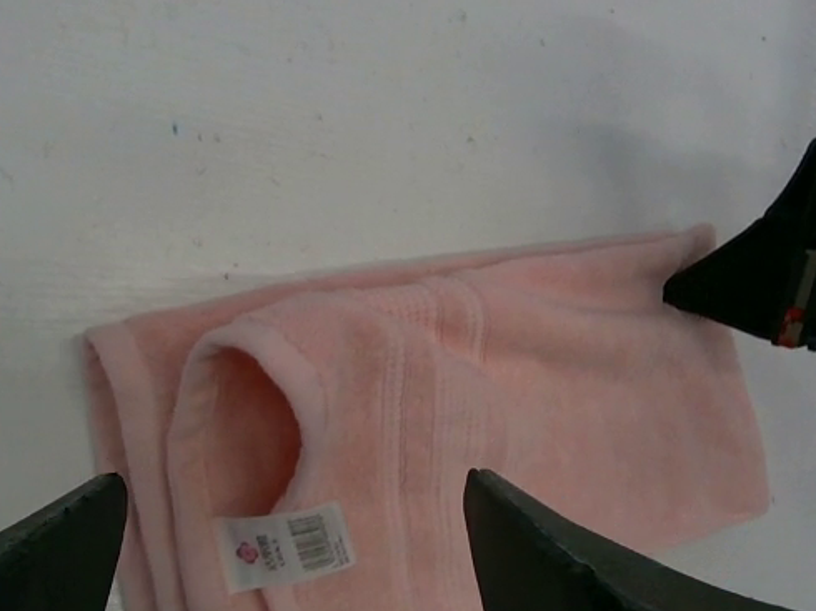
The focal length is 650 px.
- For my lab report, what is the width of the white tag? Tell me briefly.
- About 29 millimeters, judging by the image.
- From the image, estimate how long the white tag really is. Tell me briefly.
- Best guess, 51 millimeters.
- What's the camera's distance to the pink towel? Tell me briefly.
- Looks like 261 millimeters.
